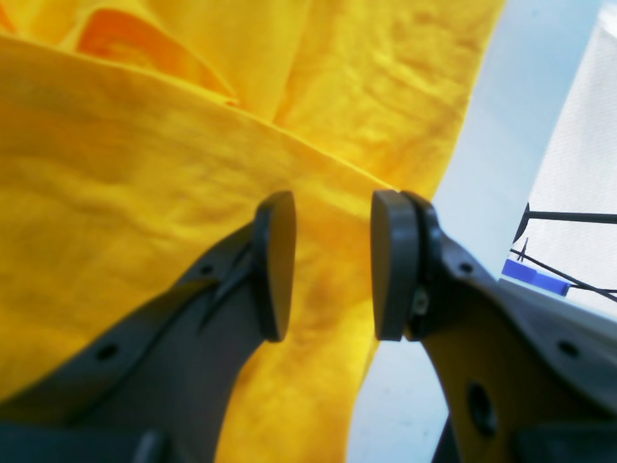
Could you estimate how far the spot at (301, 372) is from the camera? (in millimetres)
173 mm

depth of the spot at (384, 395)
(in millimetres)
178 mm

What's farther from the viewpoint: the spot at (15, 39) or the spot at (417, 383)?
the spot at (417, 383)

